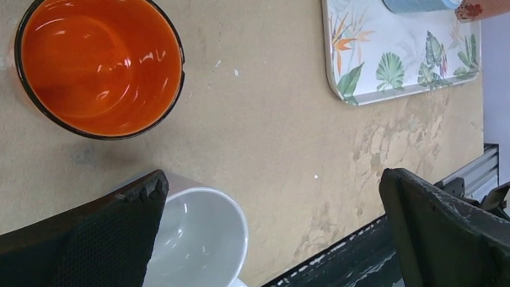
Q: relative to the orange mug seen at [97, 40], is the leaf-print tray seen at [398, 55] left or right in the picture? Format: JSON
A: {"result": "right"}
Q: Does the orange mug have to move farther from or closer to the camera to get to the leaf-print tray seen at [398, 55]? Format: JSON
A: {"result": "farther"}
